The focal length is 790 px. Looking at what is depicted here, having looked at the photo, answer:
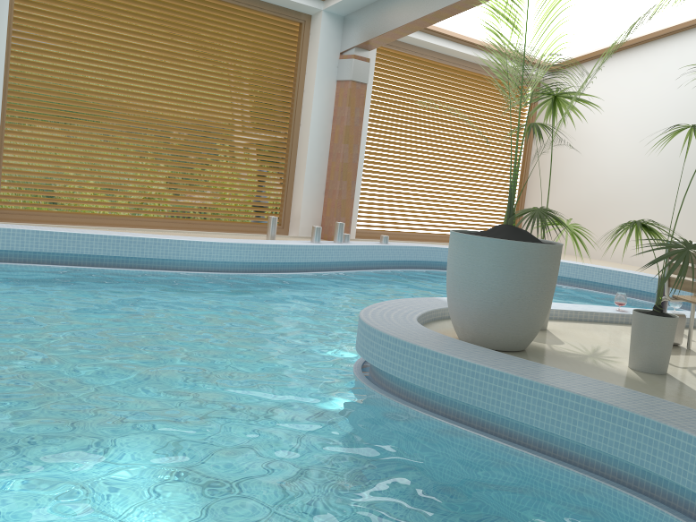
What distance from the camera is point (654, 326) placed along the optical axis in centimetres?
432

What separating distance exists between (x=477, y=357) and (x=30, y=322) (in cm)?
291

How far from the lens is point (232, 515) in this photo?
2.62 metres

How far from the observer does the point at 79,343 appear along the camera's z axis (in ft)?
15.4

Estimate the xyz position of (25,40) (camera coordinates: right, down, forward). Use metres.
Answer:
(-3.46, -2.36, 8.57)

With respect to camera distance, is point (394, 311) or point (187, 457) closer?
point (187, 457)

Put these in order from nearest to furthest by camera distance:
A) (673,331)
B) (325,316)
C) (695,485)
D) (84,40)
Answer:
1. (695,485)
2. (673,331)
3. (325,316)
4. (84,40)

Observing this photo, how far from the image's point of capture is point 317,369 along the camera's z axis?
4.70m

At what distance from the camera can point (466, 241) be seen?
4.44 meters

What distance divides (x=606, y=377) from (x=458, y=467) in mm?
1257

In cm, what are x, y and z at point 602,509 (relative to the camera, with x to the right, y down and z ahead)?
(97, 95, 300)

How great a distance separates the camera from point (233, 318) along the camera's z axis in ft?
19.6

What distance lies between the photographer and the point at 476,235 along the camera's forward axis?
4.39m

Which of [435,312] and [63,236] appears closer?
[435,312]

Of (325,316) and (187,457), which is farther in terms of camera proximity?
(325,316)

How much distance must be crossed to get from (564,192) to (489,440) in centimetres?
1086

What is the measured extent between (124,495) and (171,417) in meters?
0.86

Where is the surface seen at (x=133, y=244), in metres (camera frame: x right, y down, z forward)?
(-2.10, -0.16, 7.84)

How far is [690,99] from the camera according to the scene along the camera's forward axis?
12.2 metres

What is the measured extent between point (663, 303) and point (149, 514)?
496 cm

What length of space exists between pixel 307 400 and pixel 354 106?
730 centimetres

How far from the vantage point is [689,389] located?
406cm

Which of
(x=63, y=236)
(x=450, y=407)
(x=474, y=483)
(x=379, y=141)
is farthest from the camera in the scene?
(x=379, y=141)
